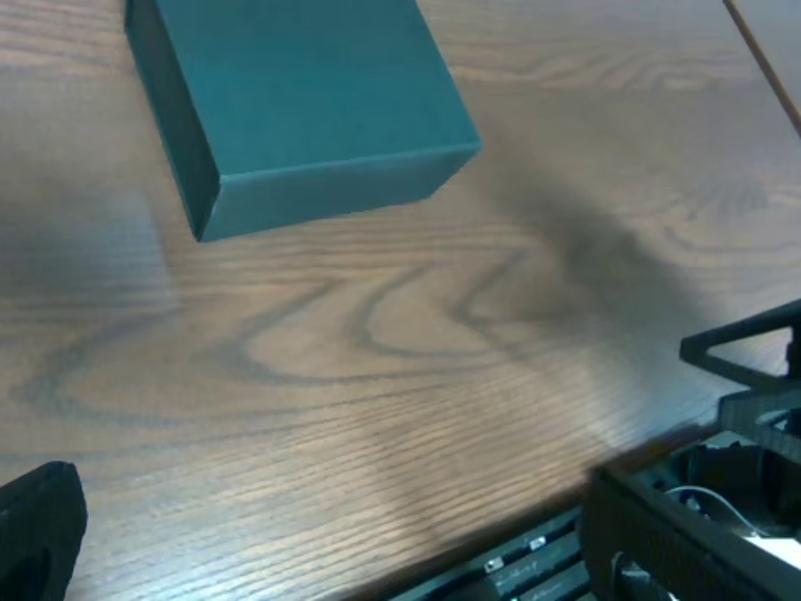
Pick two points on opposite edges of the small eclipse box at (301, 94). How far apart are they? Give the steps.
Actual size ≈ 21.1 cm
Edge pixels: (157, 123), (445, 66)
Size in pixels = √((445 − 157)² + (123 − 66)²) = 294 px
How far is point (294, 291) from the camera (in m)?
0.387
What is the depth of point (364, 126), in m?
0.351
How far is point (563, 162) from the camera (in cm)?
54.9
